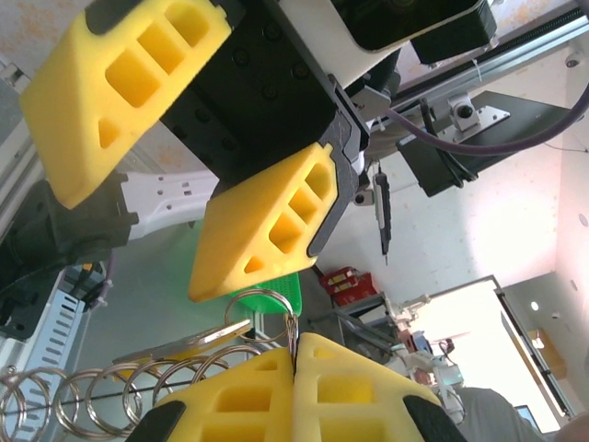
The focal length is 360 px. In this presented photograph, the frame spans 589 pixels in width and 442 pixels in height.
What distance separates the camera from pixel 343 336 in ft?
11.931

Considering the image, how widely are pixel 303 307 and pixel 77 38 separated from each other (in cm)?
362.9

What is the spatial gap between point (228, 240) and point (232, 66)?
0.065 m

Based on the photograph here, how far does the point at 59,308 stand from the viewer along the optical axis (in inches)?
16.80

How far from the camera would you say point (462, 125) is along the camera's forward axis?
65.8 centimetres

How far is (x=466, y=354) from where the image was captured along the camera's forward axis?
340.9cm

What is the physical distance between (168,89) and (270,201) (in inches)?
1.70

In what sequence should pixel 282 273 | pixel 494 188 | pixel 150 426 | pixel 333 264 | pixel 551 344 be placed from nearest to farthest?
1. pixel 150 426
2. pixel 282 273
3. pixel 494 188
4. pixel 333 264
5. pixel 551 344

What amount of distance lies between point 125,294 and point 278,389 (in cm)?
52.2

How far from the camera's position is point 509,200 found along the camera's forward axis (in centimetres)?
384.2

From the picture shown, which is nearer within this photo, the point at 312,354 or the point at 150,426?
the point at 150,426

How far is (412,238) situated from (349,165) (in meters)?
4.247

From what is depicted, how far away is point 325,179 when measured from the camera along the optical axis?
12.7 cm

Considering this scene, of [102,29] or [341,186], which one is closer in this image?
[102,29]

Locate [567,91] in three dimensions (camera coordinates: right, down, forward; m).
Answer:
(2.293, -1.077, 2.966)

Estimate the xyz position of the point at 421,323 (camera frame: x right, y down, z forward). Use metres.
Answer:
(1.179, 0.916, 3.246)

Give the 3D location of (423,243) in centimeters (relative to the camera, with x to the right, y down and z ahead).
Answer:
(156.3, 25.3, 422.1)

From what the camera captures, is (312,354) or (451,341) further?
(451,341)

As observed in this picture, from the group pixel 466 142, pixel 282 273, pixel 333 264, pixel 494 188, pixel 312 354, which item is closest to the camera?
pixel 312 354

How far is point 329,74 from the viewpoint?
14.0 centimetres

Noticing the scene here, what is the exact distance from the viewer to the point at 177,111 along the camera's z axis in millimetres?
148

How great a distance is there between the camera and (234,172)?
0.160 metres

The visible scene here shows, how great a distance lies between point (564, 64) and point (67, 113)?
12.238 ft
